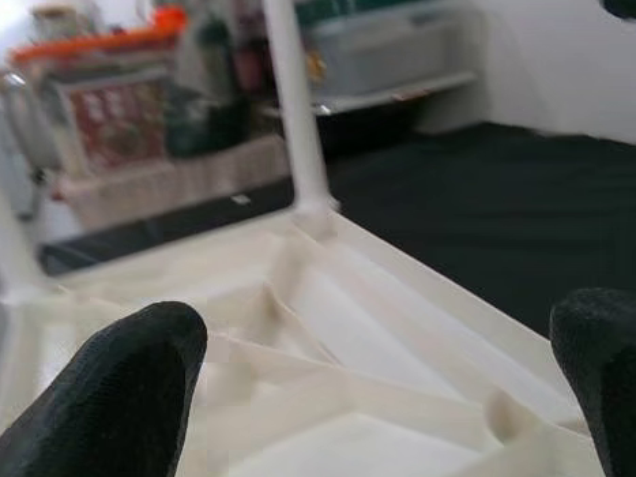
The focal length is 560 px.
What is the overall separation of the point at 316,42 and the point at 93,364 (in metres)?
0.986

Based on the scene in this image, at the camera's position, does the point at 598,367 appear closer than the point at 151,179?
Yes

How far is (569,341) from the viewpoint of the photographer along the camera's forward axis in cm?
9.3

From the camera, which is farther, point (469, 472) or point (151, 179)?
point (151, 179)

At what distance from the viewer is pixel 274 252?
1.930 ft

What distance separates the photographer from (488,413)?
0.987 feet

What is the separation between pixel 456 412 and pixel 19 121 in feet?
4.285

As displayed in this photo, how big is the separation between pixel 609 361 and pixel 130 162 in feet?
3.931

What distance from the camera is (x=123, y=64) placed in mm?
1133

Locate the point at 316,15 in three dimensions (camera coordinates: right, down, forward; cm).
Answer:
(-0.2, -38.6, 96.7)

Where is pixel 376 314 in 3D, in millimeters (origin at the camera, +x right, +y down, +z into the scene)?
(48, 62, 448)

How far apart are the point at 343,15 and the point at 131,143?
52.3cm

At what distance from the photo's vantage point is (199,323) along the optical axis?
10.1cm

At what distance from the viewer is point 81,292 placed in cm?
56.3

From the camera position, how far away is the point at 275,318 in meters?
0.466

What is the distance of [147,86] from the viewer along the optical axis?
115.2 cm

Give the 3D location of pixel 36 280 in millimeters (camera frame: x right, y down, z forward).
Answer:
(-286, 43, 572)

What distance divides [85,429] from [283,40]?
60.8 centimetres

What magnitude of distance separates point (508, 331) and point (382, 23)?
714 mm

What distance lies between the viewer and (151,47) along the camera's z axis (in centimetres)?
114.3

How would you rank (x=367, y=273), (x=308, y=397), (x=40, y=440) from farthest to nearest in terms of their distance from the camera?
(x=367, y=273)
(x=308, y=397)
(x=40, y=440)

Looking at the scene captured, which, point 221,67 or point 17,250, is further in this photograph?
point 221,67

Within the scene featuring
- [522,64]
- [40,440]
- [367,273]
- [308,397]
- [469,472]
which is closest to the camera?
[40,440]
